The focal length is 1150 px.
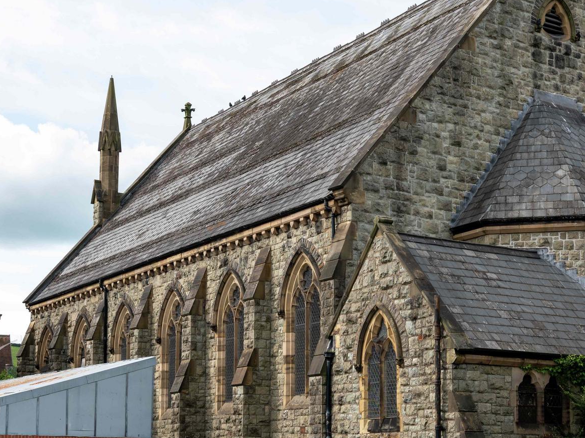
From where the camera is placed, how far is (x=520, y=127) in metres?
29.3

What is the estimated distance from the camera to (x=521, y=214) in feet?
87.1

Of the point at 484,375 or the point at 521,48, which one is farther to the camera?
the point at 521,48

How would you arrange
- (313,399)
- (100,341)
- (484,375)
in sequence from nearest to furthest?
(484,375) < (313,399) < (100,341)

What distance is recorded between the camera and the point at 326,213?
88.6 feet

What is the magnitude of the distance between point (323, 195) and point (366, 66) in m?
9.90

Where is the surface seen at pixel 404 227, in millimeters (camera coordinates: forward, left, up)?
(26848, -2637, -207)

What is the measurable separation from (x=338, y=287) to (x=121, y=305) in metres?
15.6

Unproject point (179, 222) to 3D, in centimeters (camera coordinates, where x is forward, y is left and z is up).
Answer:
(3781, 369, -10)

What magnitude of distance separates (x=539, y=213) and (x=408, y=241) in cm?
495

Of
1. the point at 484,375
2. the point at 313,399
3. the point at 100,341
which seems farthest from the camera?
the point at 100,341

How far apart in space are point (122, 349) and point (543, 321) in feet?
66.6

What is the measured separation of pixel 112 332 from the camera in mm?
39869

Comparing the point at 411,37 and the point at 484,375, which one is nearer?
the point at 484,375

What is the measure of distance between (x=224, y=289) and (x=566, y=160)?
10289 mm

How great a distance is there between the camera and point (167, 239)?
123ft

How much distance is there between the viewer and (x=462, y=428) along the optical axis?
20.0 metres

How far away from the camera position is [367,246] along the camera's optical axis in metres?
22.9

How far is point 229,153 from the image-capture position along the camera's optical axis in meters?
40.8

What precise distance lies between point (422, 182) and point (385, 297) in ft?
19.4

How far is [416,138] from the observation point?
2743 cm

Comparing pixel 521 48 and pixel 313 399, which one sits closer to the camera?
pixel 313 399

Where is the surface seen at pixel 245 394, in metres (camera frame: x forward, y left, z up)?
(29.03, 1.17, -4.42)
